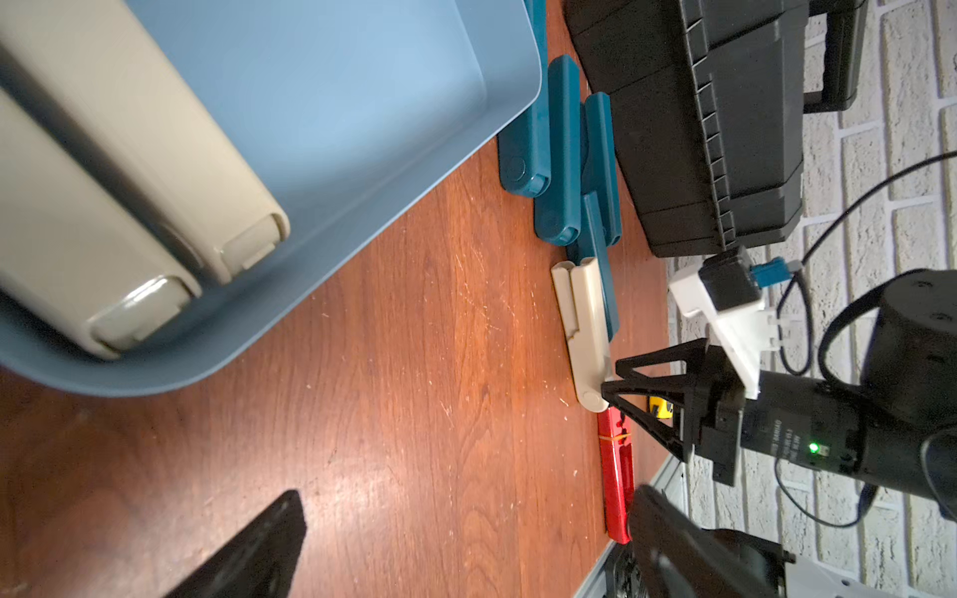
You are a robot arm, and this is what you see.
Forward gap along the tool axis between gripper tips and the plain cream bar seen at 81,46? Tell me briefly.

Roughly 0.032 m.

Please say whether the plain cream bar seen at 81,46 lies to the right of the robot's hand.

no

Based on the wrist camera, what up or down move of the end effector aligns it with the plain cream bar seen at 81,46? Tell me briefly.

Looks like 0.103 m up.

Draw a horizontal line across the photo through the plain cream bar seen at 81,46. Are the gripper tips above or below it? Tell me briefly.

The gripper tips appear below the plain cream bar seen at 81,46 in the photo.

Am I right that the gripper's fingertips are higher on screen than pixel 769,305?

No.

